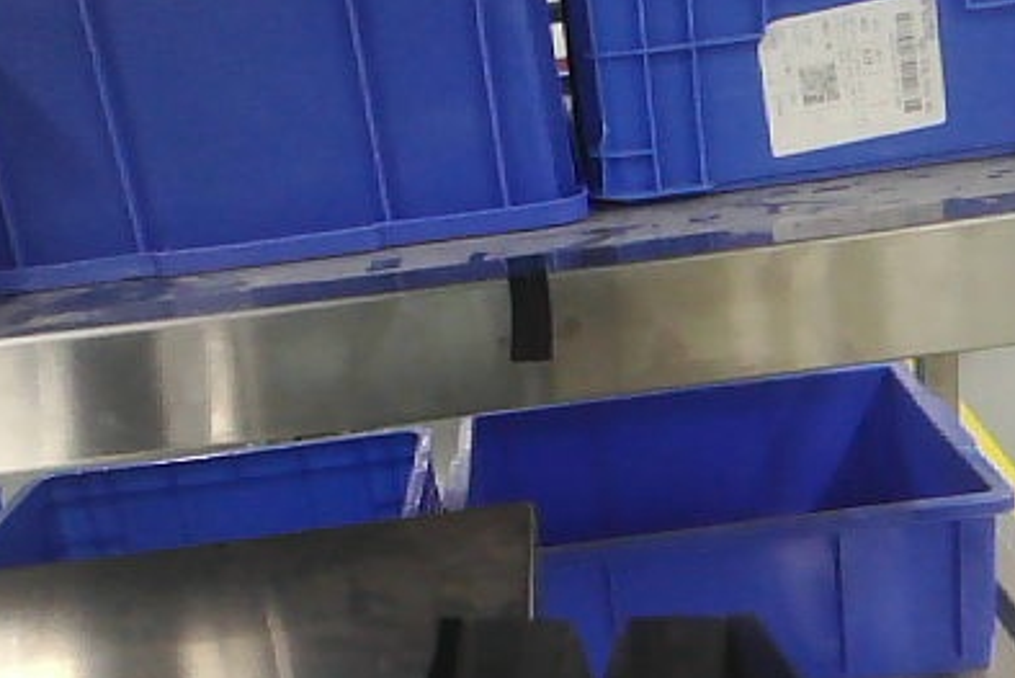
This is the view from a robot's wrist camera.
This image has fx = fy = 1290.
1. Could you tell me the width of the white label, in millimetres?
98 mm
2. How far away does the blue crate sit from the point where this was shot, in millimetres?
697 mm
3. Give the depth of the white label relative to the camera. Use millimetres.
707 mm
